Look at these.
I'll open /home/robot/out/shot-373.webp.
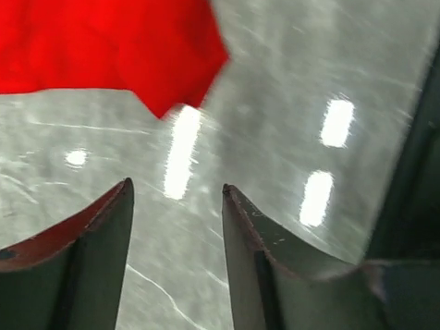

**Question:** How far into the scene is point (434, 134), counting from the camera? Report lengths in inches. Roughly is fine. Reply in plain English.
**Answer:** I'd estimate 9 in.

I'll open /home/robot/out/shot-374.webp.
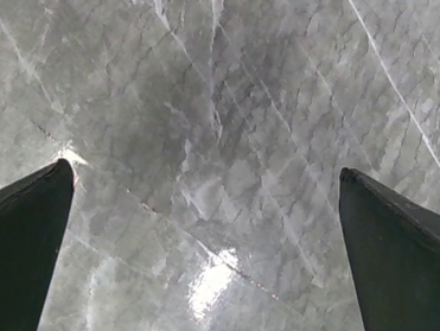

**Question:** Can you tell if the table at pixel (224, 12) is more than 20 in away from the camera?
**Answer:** no

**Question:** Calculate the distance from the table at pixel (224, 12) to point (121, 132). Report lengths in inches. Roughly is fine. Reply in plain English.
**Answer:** Around 4 in, point to point.

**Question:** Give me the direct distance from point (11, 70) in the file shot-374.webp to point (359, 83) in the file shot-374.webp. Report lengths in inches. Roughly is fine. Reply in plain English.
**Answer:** About 8 in, straight-line.

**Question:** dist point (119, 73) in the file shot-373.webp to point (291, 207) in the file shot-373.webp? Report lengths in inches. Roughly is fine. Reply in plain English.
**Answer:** Estimated: 6 in.

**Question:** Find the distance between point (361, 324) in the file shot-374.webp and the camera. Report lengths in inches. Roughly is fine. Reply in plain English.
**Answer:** Roughly 12 in.

